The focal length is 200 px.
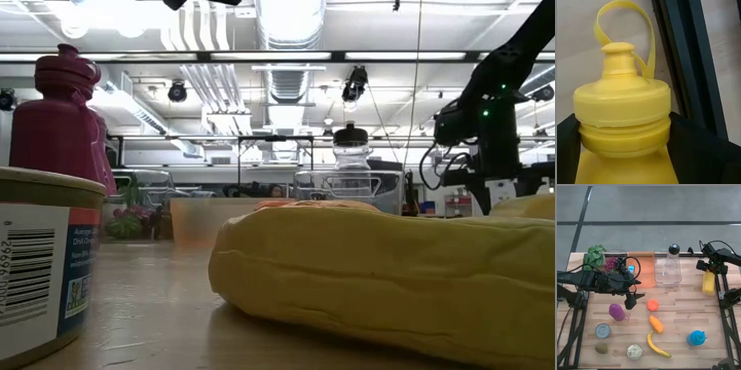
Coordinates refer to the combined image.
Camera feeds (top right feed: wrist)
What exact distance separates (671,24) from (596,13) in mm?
46

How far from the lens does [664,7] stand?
119 mm

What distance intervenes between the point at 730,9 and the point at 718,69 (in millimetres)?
38

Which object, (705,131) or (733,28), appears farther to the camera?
(733,28)

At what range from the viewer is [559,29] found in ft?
0.39

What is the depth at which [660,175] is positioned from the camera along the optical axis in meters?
0.09

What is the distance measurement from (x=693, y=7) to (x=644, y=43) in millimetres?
35

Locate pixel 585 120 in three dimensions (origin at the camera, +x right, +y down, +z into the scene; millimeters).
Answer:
(-26, 12, 81)

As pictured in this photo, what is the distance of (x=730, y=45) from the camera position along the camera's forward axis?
5.77 inches

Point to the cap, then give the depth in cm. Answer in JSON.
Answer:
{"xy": [621, 106], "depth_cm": 7.7}

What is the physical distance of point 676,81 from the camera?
0.14 m

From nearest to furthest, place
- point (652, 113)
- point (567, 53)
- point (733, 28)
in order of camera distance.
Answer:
point (652, 113) → point (567, 53) → point (733, 28)

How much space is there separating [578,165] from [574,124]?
2.1 centimetres

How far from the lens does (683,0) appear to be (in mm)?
119

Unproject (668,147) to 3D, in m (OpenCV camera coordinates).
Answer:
(0.009, 0.026, 0.101)

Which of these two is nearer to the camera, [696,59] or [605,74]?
[605,74]

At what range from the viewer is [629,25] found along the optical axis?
0.422 ft

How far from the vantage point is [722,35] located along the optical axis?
14.3 cm
